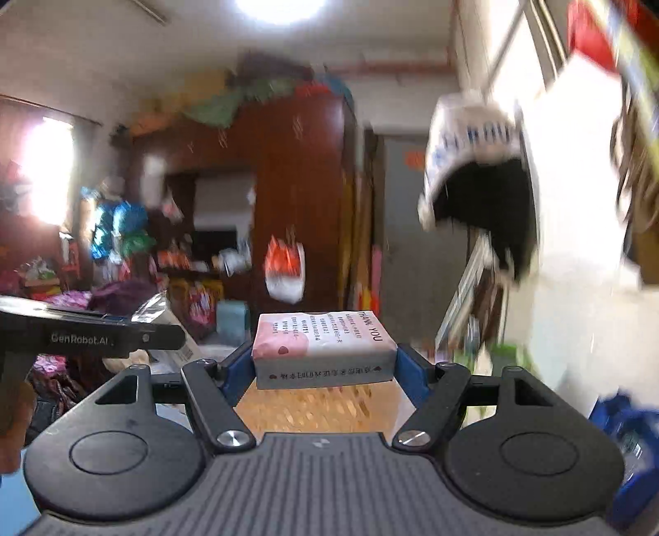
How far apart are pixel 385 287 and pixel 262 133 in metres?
1.778

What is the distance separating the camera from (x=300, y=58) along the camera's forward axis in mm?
2742

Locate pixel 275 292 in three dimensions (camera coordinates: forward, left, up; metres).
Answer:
(2.545, 0.421, -0.142)

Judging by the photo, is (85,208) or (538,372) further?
(85,208)

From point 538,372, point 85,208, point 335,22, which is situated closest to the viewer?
point 538,372

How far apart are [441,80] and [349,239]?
196.9 centimetres

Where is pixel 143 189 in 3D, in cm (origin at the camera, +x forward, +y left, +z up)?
(298.3, 209.1, 98.6)

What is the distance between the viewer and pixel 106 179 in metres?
2.849

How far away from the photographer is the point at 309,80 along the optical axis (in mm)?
2619

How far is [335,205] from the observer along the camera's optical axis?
2430 millimetres

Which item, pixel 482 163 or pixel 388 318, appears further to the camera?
pixel 388 318

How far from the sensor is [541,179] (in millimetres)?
931

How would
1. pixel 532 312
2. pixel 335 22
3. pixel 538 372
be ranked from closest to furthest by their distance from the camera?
pixel 538 372 → pixel 532 312 → pixel 335 22

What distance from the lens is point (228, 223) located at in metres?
3.178

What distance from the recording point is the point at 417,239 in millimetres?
2583

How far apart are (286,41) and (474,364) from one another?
329.0 centimetres

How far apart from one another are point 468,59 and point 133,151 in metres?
3.730

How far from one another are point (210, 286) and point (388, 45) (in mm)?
3028

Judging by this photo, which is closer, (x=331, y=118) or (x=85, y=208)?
(x=331, y=118)

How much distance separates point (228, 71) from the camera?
2673mm

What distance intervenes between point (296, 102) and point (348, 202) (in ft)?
3.396

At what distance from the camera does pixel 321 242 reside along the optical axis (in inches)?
97.60

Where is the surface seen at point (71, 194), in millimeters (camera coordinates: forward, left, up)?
(2620, 3042, 966)
